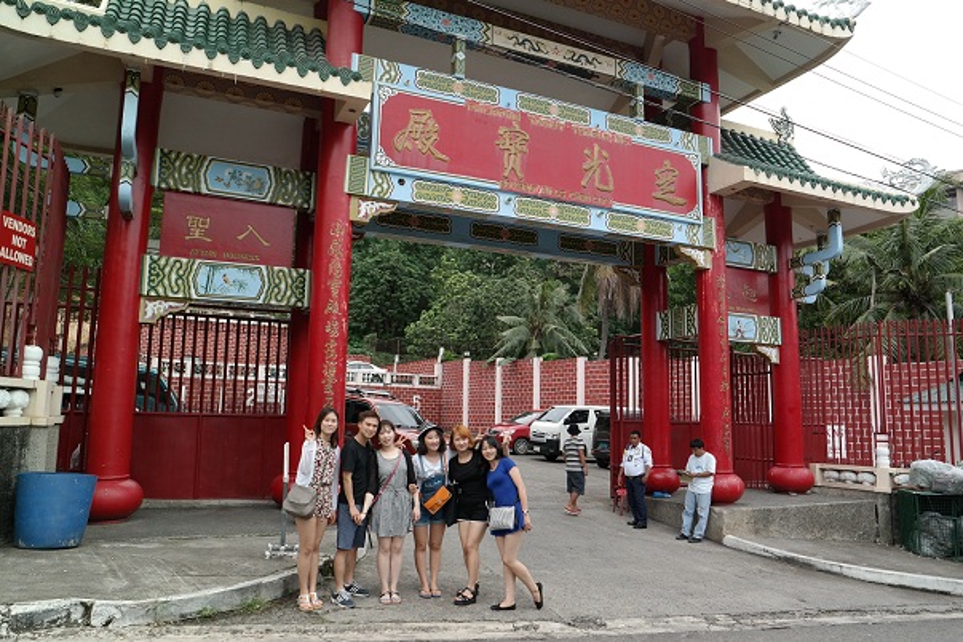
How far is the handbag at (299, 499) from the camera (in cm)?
541.7
